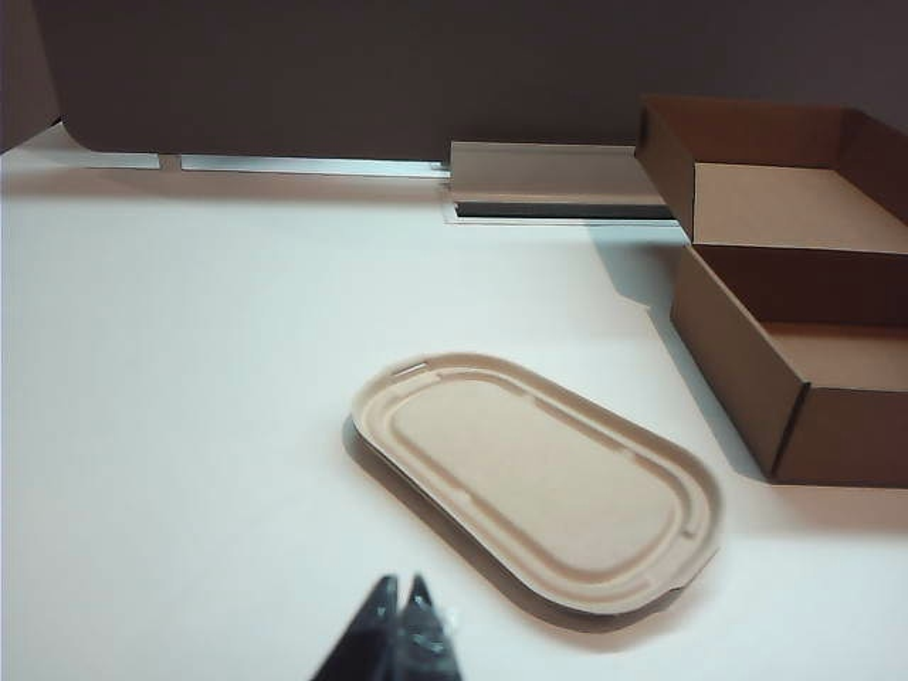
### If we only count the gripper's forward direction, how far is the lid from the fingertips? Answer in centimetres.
18.5 centimetres

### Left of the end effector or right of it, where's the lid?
right

